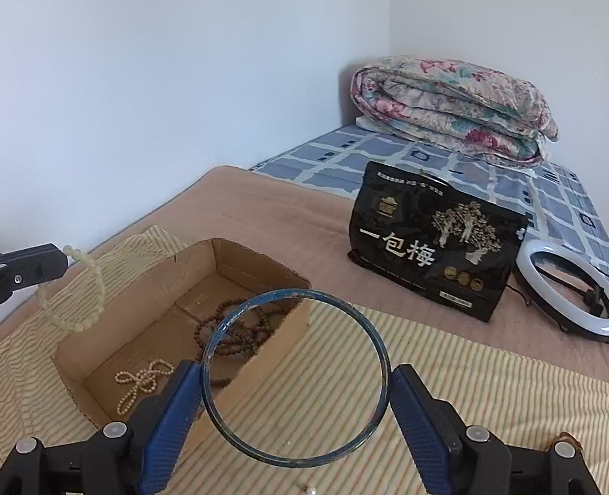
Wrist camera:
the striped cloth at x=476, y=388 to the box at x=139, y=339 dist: 39.9 cm.
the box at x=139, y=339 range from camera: 34.9 cm.
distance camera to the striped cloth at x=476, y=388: 30.6 cm.
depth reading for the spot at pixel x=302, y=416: 28.7 cm.
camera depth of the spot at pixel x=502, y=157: 96.5 cm.
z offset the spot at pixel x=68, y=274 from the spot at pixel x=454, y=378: 13.1 cm.
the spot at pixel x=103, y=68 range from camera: 41.5 cm.
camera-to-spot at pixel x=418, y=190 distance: 41.4 cm.
